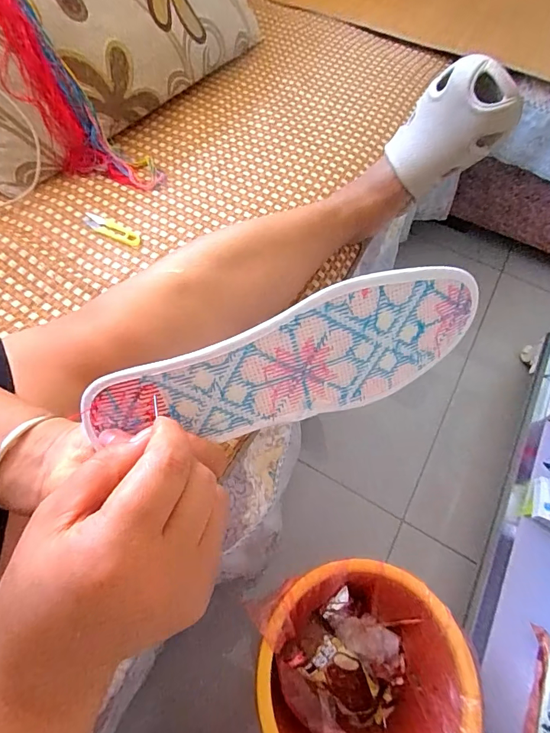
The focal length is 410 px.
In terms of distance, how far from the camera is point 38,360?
0.355 meters

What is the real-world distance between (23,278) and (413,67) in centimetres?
77.5

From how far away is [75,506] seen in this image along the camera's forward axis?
17.8cm

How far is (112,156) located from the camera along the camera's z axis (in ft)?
2.075

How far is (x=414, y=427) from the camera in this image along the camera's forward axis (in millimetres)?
1137

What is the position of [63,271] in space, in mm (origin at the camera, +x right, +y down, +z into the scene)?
(-278, -125, 540)

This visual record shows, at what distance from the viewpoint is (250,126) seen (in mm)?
723

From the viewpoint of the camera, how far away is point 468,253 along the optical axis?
1.259 m

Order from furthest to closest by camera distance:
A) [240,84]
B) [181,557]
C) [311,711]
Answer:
[240,84] → [311,711] → [181,557]

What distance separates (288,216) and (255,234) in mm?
61

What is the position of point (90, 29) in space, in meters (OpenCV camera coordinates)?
(-0.269, -0.490, 0.598)

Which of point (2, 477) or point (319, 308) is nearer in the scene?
point (319, 308)

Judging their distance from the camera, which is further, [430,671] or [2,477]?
[430,671]

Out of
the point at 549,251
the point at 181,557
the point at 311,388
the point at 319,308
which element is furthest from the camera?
the point at 549,251

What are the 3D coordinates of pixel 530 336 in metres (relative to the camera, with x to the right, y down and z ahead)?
(0.730, -0.085, 1.175)

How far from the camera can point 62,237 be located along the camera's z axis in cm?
56.6

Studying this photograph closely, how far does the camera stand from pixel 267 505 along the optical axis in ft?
1.839

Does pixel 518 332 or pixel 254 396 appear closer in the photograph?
pixel 254 396

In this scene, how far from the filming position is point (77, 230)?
1.882 ft

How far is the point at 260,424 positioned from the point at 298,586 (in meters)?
0.367

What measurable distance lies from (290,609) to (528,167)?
1085 millimetres

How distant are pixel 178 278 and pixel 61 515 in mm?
295

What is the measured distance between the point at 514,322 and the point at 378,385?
44.73 inches
